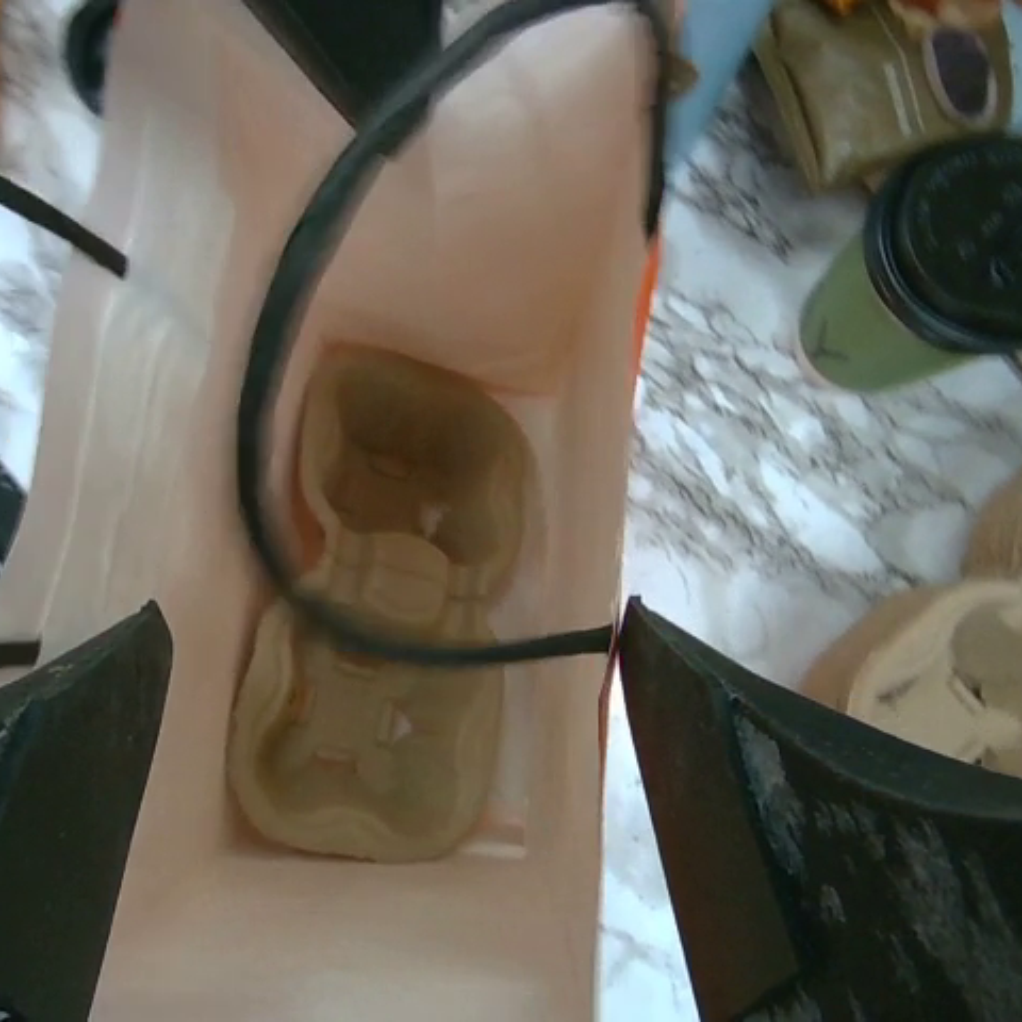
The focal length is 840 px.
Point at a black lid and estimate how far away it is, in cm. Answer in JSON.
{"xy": [988, 245], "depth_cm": 31.3}
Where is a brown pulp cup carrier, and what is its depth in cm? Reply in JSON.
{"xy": [976, 669], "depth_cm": 35.2}
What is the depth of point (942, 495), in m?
0.416
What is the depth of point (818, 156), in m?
0.388
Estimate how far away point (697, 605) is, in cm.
40.8
